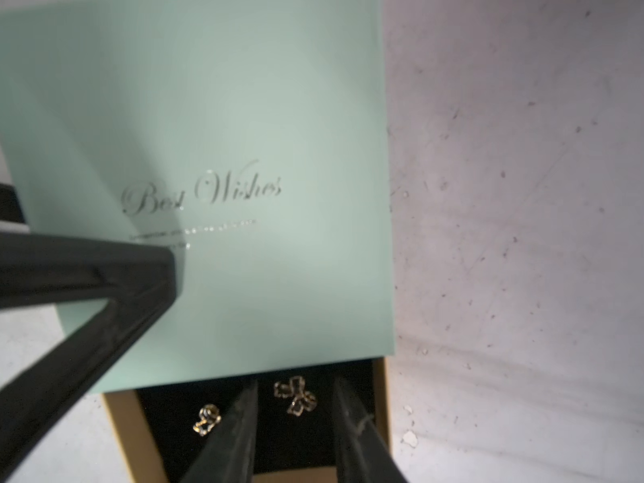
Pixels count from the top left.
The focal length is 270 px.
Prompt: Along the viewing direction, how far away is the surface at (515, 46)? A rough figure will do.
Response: About 10 cm.

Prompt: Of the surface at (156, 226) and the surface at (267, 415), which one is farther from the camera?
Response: The surface at (267, 415).

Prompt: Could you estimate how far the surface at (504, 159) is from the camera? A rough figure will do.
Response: About 11 cm.

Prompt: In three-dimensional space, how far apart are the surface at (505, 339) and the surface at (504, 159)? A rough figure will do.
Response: About 7 cm.

